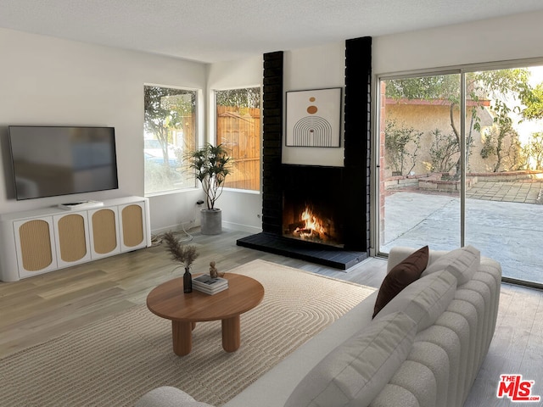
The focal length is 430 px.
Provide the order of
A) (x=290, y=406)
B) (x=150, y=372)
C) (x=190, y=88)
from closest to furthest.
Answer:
(x=290, y=406), (x=150, y=372), (x=190, y=88)

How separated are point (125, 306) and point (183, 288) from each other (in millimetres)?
1025

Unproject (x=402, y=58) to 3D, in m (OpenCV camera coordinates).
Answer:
(1.38, -1.54, 4.54)

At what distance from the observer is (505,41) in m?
3.91

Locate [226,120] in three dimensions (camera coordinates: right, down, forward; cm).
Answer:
(-68, -124, 644)

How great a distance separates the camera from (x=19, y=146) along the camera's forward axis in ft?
14.4

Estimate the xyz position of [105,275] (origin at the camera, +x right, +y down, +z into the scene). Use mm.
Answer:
(-1704, 736, 4422)

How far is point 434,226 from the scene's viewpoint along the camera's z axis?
15.1ft

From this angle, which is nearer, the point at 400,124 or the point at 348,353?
the point at 348,353

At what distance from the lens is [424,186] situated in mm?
4613

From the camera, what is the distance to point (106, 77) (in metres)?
5.20

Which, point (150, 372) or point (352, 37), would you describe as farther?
point (352, 37)

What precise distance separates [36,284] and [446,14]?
4567mm

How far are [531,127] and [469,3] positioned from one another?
1.27m

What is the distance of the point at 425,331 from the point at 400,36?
3693mm

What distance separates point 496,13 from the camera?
378 centimetres

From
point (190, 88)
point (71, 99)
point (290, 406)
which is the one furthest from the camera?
point (190, 88)

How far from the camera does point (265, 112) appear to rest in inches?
226

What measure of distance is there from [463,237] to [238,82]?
11.9 feet

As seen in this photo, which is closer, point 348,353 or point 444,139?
point 348,353

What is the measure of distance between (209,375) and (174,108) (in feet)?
14.6

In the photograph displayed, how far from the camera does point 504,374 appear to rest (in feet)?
8.36

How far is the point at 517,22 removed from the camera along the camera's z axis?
3840mm
